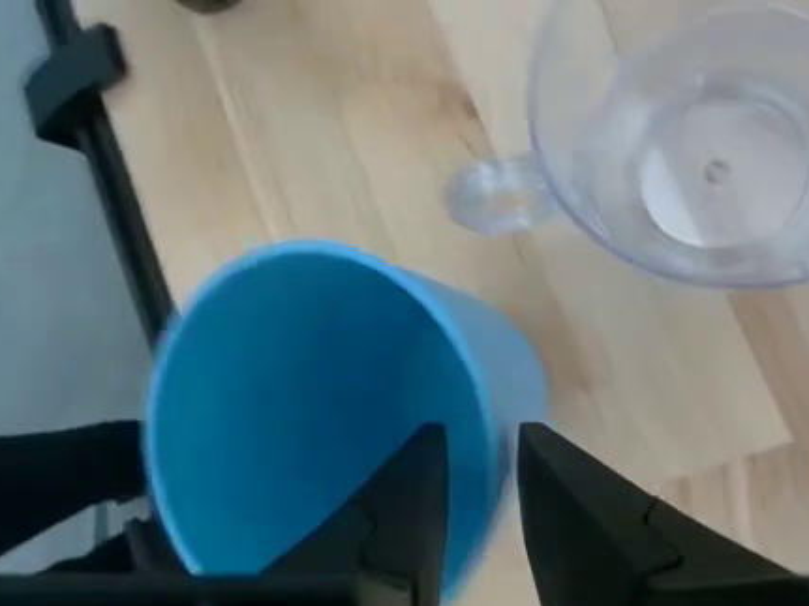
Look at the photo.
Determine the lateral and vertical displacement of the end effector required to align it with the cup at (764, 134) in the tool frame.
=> Move 3.4 inches right and 2.0 inches up.
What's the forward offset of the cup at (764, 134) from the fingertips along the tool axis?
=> Something like 3.5 inches.
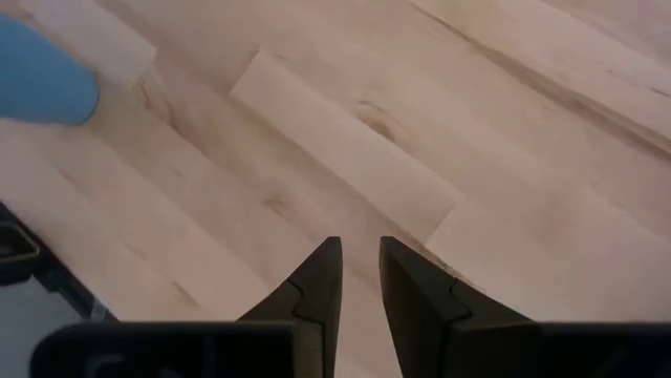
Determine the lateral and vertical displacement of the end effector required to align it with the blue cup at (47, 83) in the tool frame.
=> Move 8.8 inches left and 1.7 inches up.
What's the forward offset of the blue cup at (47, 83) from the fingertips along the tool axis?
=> Something like 6.5 inches.
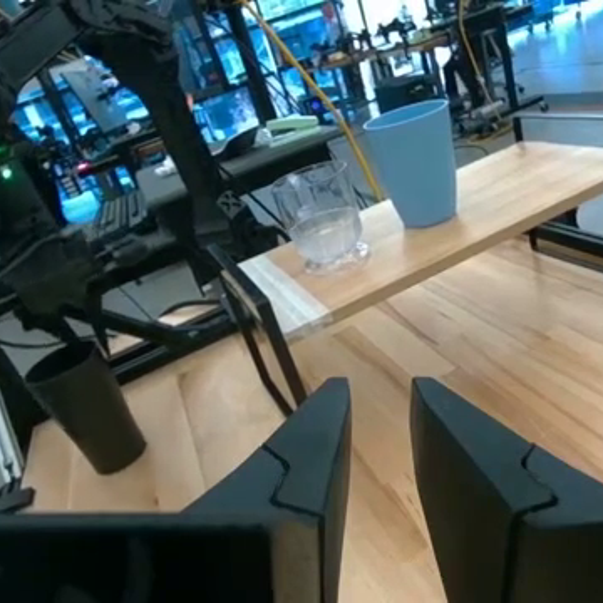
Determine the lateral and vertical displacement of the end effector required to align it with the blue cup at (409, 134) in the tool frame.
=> Move 2.1 inches right and 1.1 inches up.
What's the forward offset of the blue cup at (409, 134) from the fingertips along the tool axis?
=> Something like 15.8 inches.
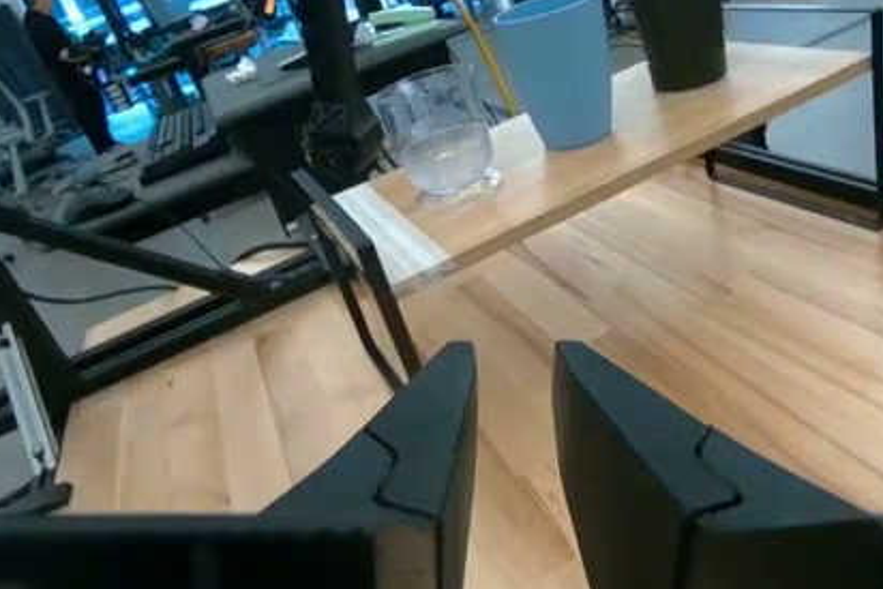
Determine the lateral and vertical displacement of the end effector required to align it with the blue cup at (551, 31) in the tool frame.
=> Move 2.1 inches right and 1.1 inches up.
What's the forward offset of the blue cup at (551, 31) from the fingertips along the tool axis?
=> Something like 15.8 inches.
